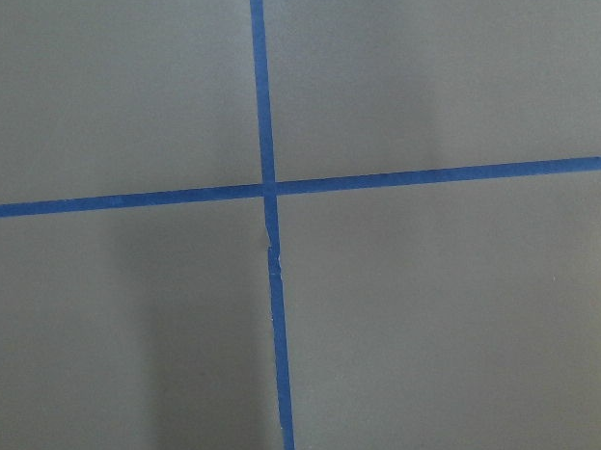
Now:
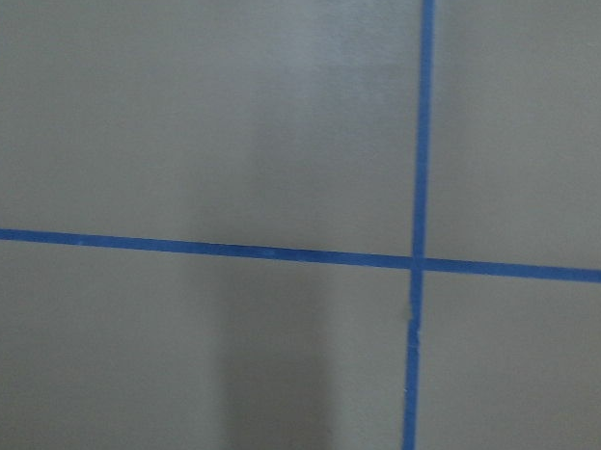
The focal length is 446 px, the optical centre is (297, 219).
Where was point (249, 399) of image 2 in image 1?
[116, 354]
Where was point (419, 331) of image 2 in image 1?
[279, 258]
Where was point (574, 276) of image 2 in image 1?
[425, 179]
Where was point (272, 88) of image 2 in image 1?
[96, 24]
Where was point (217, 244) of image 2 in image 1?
[60, 198]
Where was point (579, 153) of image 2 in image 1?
[416, 55]
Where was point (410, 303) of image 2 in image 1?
[267, 230]
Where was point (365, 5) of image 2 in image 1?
out of view
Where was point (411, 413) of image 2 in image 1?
[282, 341]
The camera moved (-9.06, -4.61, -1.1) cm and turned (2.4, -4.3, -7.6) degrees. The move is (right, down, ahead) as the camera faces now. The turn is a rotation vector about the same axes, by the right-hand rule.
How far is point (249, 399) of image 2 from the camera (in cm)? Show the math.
Match in image 1: (116, 354)
Lens distortion: small
With the camera's turn undone = (116, 354) rotated by (-2.4, 4.3, 7.6) degrees = (135, 348)
Shift in x = 135 - 249 = -114 px
Pixels from centre = 135 - 297 = -162 px
Depth = (focal length · move right - pixels from centre · move ahead) / shift = (446 · (-9.06) - (-162) · (-1.1)) / (-114) = (-4040.76 - 178.2) / (-114) = -4218.96 / (-114) = 37.0 cm
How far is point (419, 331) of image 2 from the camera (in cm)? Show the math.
Match in image 1: (279, 258)
Lens distortion: small
With the camera's turn undone = (279, 258) rotated by (-2.4, 4.3, 7.6) degrees = (306, 276)
Shift in x = 306 - 419 = -113 px
Pixels from centre = 306 - 297 = 9 px
Depth = (focal length · move right - pixels from centre · move ahead) / shift = (446 · (-9.06) - 9 · (-1.1)) / (-113) = (-4040.76 - (-9.9)) / (-113) = -4030.86 / (-113) = 35.7 cm
